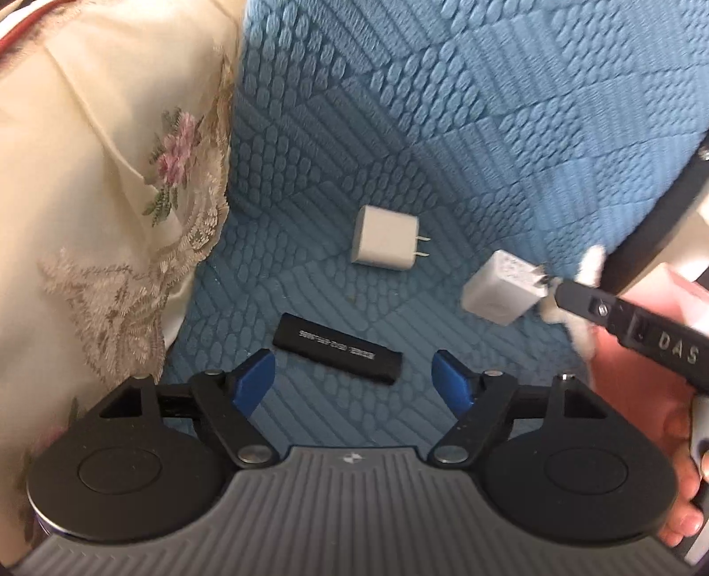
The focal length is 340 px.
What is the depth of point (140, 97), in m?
0.09
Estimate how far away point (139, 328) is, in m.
0.11
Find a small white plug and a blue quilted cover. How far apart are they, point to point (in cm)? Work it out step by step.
Small white plug: pixel (387, 236), depth ≈ 20.9 cm
Blue quilted cover: pixel (530, 129), depth ≈ 16.2 cm
Gap across the image ≈ 10.3 cm
Depth gap = 20.9 - 16.2 = 4.7 cm
Distance = sqrt(gap across the image^2 + depth gap^2) = sqrt(10.3^2 + 4.7^2) = 11.3 cm
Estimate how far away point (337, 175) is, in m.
0.18
